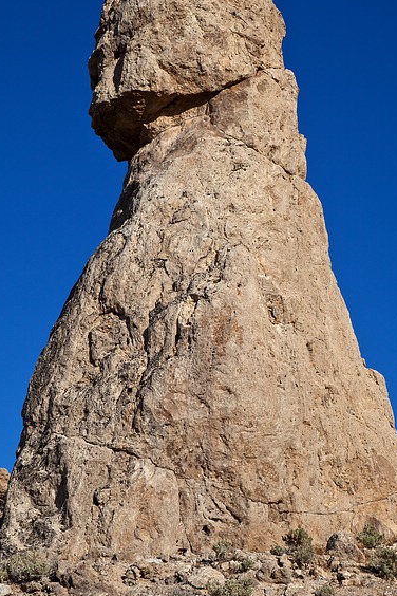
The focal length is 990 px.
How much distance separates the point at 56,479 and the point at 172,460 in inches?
56.5

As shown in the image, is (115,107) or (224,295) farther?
(115,107)

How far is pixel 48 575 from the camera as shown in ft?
36.3

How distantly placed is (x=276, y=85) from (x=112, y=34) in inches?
100.0

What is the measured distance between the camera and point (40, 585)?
35.7 ft

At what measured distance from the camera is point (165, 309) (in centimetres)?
1237

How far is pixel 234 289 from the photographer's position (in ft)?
40.1

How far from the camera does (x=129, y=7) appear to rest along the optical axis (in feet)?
47.4

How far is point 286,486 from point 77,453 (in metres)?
2.54

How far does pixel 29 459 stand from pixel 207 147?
4.82 meters

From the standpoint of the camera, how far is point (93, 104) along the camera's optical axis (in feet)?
49.2

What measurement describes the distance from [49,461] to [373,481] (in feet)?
14.0

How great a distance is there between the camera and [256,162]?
45.2 feet

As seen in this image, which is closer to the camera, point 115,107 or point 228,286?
point 228,286

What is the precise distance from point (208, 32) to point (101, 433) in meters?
6.03

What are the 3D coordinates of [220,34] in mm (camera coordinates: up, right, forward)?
(3785, 311, 14242)

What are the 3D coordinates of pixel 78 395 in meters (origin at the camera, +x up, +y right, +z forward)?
(-1.22, -1.49, 12.42)

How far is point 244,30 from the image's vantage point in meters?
14.5

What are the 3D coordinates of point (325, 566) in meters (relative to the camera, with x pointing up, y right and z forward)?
(-3.12, 1.48, 11.51)

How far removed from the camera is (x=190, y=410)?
11759mm

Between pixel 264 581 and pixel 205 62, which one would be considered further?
pixel 205 62
